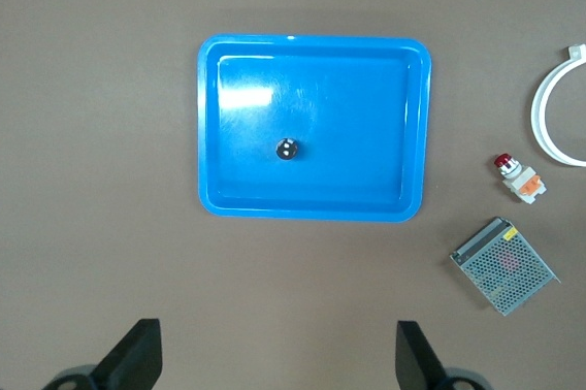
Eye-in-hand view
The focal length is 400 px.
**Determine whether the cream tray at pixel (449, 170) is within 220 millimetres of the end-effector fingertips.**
The camera can't see the cream tray from here.

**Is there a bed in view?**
No

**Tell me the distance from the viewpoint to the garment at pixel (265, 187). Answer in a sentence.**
I can't find the garment in this picture.

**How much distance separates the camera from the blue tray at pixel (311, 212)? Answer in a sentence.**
The depth is 602 millimetres.

